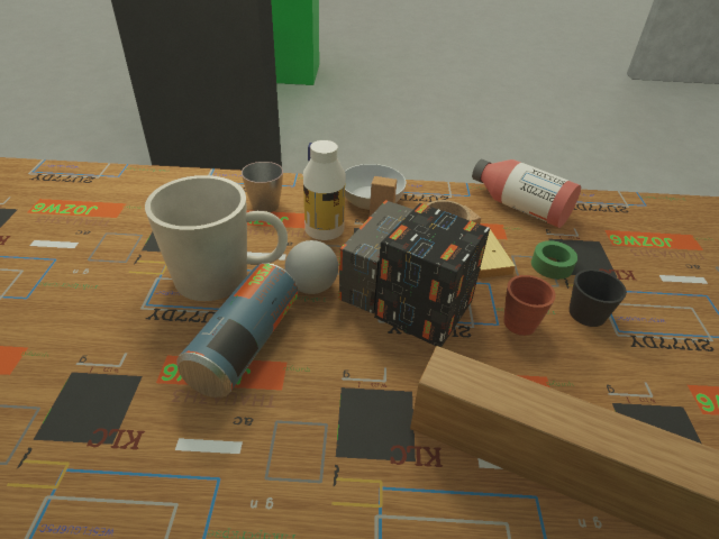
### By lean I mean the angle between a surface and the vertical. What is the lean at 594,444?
89 degrees

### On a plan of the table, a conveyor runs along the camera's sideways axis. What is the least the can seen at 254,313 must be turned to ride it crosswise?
19 degrees

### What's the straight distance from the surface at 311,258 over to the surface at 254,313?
0.09 m

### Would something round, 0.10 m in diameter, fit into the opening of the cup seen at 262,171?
no

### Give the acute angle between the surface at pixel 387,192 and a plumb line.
0 degrees

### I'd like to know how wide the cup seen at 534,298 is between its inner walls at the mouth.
0.04 m

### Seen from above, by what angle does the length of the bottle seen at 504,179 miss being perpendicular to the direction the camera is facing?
40 degrees

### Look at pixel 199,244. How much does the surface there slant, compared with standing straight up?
4 degrees

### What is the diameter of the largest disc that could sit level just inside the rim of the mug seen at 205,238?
0.09 m

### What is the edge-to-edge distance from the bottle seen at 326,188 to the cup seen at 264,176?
0.04 m

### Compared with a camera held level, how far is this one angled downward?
41 degrees

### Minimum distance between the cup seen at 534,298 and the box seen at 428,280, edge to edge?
0.03 m

